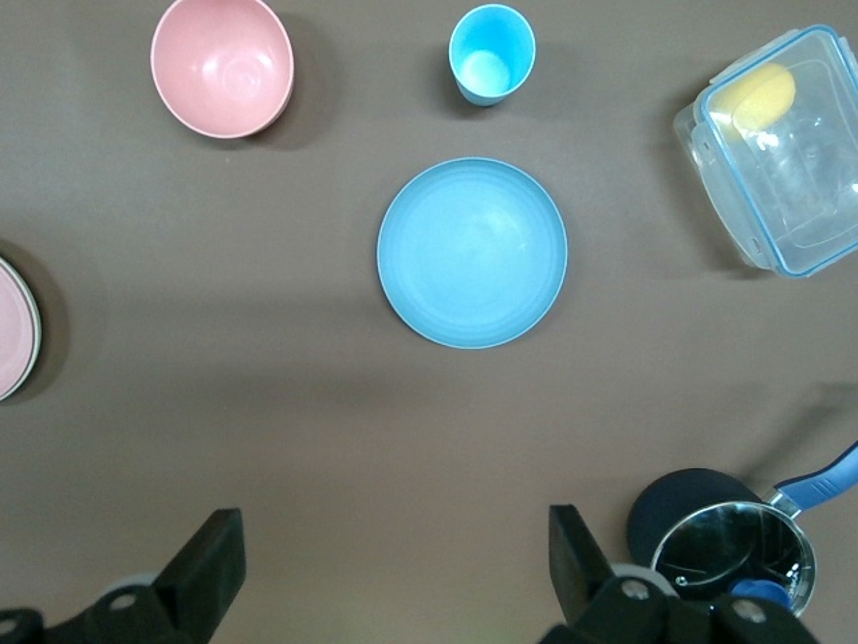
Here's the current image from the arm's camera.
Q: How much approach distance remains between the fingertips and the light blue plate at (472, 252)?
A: Around 40.8 centimeters to go.
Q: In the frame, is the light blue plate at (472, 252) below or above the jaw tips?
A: The light blue plate at (472, 252) appears above the jaw tips in the frame.
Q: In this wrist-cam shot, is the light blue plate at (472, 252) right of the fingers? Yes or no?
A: Yes.
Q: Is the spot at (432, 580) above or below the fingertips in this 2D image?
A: The spot at (432, 580) appears below the fingertips in the 2D image.
